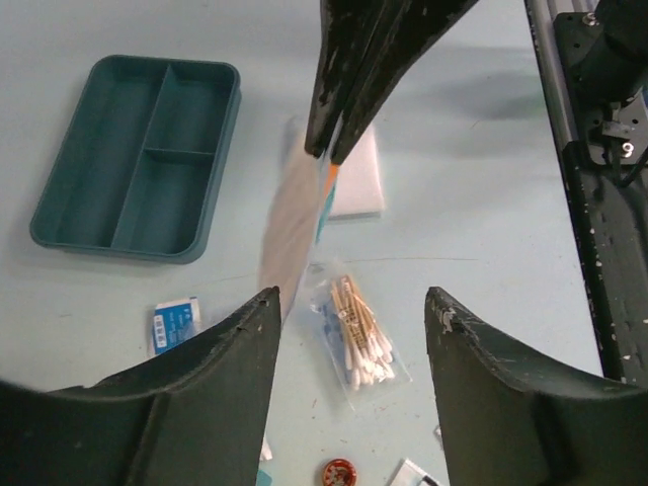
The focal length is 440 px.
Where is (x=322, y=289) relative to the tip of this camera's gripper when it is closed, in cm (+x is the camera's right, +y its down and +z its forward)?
(-1.0, 2.2, 24.2)

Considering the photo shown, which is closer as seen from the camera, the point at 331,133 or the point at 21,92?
the point at 331,133

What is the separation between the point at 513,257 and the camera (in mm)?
389

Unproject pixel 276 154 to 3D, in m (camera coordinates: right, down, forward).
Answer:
(-0.047, -0.090, 0.445)

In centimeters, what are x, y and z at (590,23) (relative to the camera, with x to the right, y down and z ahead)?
(29.9, -24.6, 46.4)

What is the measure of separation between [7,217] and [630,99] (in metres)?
0.63

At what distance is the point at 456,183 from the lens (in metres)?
0.42

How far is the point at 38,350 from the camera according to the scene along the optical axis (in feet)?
1.28

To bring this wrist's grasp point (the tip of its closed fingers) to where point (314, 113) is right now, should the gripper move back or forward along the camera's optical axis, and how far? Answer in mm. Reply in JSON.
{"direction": "back", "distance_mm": 39}

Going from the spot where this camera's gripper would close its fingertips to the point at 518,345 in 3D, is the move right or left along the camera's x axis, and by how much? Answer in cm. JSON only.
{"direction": "right", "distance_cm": 3.3}

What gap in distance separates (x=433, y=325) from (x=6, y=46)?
1.999ft

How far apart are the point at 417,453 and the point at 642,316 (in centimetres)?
22.9

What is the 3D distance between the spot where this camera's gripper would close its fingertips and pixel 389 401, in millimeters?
238

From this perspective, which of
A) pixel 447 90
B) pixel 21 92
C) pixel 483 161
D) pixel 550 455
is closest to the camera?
pixel 550 455

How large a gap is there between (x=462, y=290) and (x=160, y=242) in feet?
0.92

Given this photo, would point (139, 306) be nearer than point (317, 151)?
No

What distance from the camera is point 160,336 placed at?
0.38 meters

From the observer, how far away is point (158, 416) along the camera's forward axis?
61mm

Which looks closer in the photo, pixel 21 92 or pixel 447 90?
pixel 447 90

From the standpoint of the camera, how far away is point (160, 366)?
0.279ft

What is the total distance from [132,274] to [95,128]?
169 millimetres

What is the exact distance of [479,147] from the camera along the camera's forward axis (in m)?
0.43

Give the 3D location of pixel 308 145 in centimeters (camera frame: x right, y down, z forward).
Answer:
(-0.4, -2.6, 11.9)

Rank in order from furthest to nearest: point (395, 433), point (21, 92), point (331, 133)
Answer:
point (21, 92) > point (395, 433) > point (331, 133)

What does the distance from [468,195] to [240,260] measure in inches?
8.87

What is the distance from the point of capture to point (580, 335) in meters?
0.36

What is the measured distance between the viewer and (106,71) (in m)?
0.47
